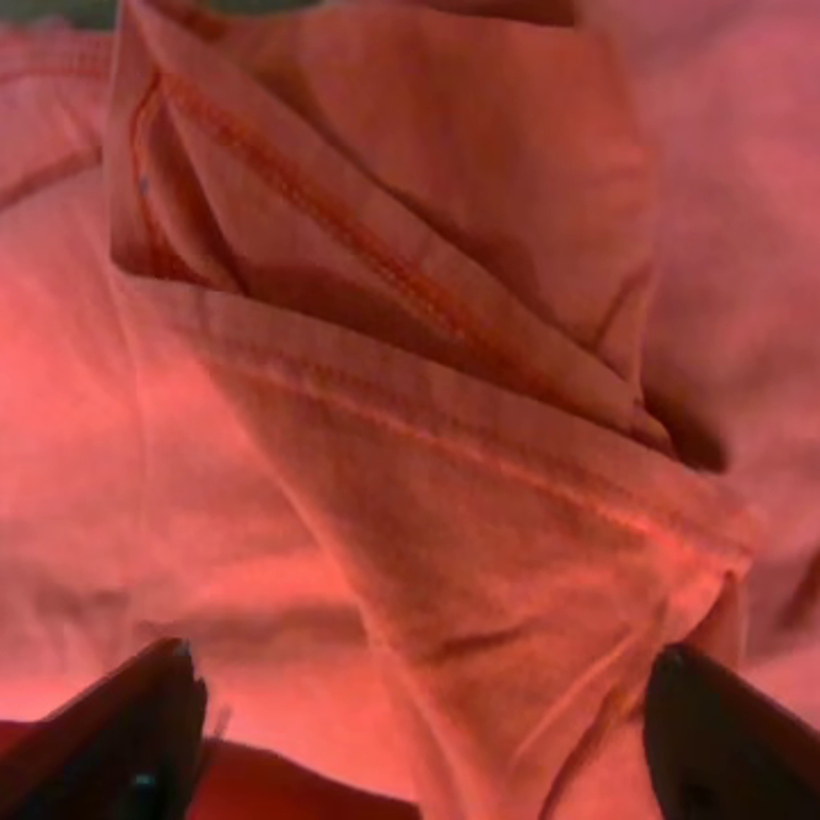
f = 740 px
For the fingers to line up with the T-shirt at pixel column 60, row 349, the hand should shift 9.5 cm to the left.
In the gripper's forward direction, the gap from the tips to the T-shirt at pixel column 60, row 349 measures 10.9 cm.
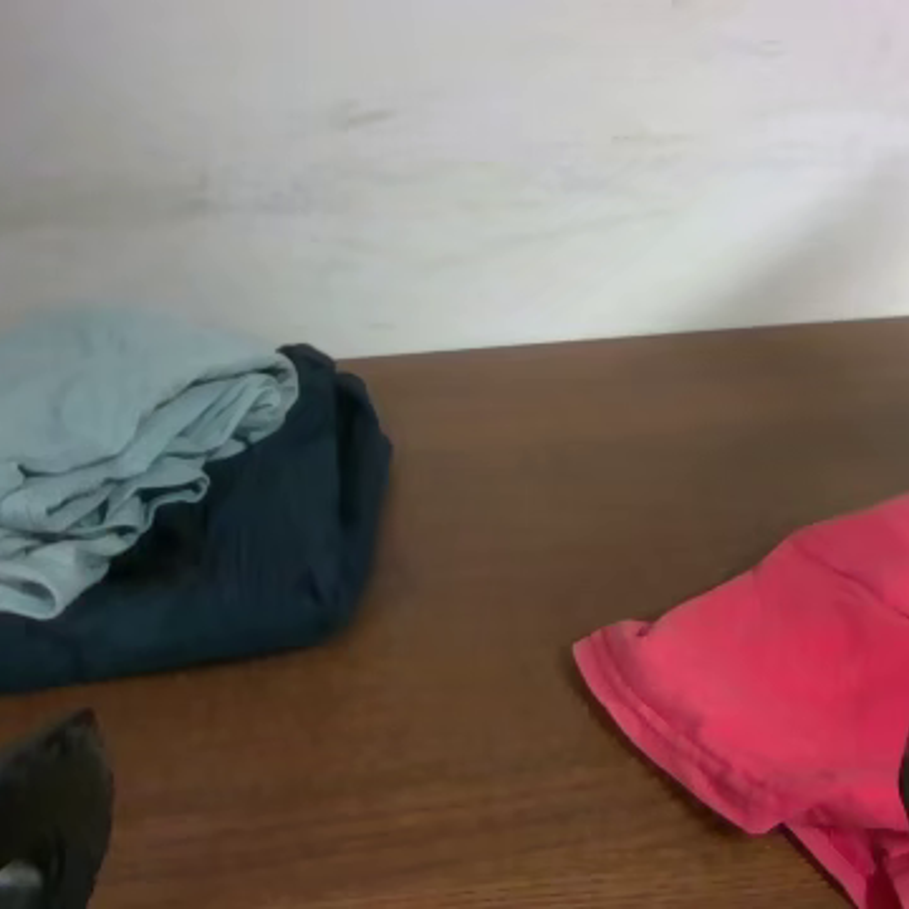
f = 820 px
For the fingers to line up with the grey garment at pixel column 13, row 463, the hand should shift 19.6 cm to the left.
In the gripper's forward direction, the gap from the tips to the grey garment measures 21.5 cm.
